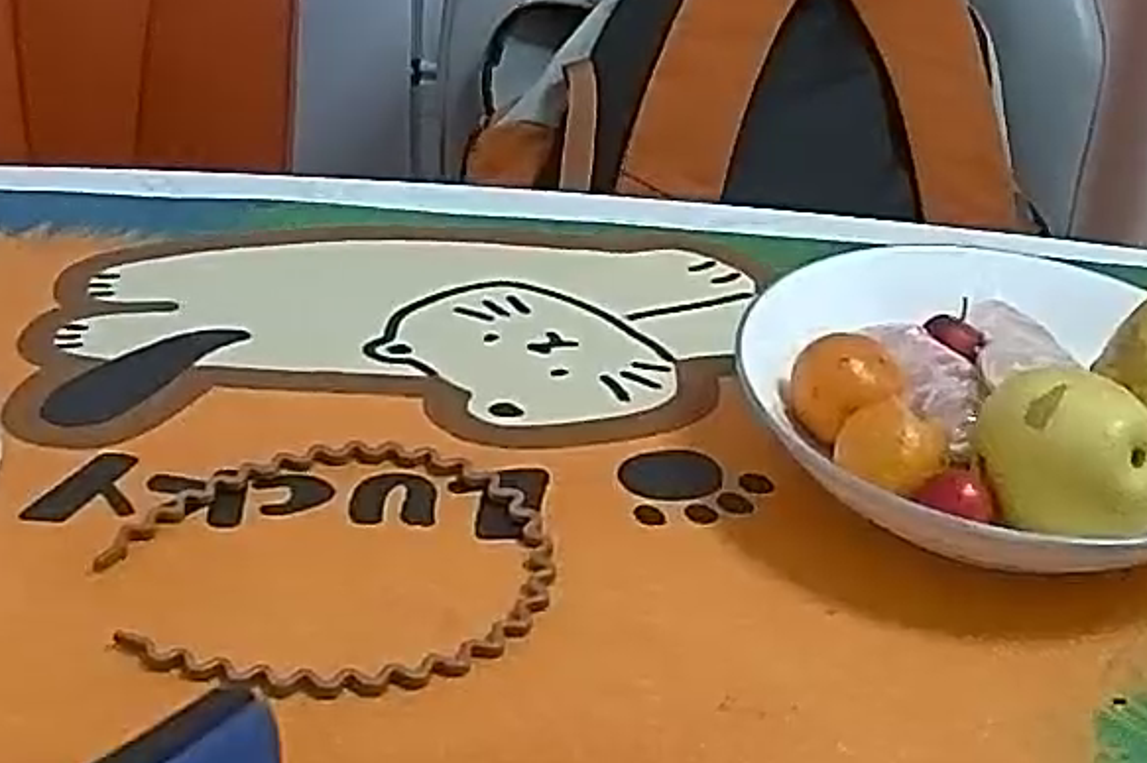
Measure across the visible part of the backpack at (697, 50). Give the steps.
Physical size ≈ 34.6 cm
Opposite edges: (497, 32), (996, 77)
Size in pixels = sqrt((996 - 497)^2 + (77 - 32)^2) = 501 px
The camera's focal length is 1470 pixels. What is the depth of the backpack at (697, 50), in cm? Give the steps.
Depth = focal length * physical size / size in pixels = 1470 * 34.6 / 501 = 101.5 cm
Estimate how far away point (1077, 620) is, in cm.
47.0
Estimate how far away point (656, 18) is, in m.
0.974
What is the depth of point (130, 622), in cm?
41.3
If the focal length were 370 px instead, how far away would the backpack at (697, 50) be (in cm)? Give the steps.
Depth = focal length * physical size / size in pixels = 370 * 34.6 / 501 = 25.6 cm
